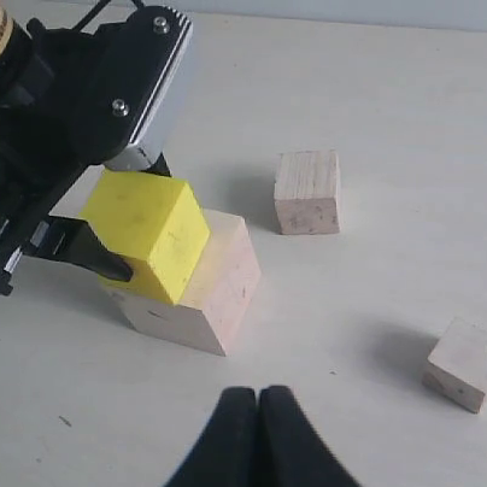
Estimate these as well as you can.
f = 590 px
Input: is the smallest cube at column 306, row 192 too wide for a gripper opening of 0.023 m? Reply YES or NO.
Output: YES
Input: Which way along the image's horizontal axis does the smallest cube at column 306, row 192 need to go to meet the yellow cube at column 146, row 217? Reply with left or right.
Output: left
